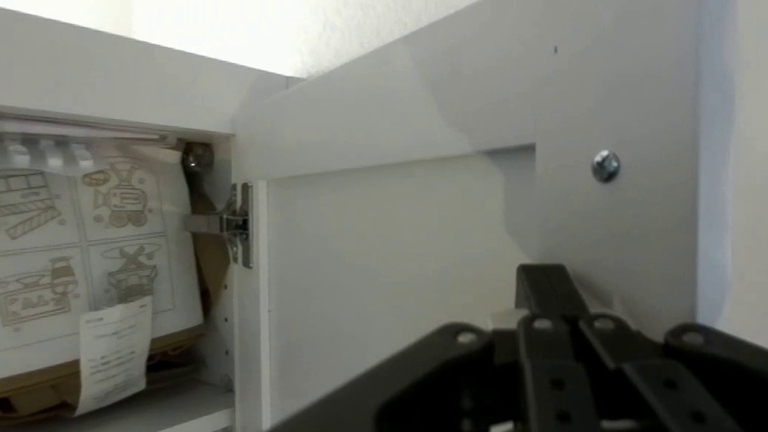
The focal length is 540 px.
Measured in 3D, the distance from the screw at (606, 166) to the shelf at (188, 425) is 395 millimeters.
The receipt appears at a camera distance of 423 millimeters.
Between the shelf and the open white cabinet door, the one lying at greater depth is the shelf.
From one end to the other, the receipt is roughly 79 millimeters.
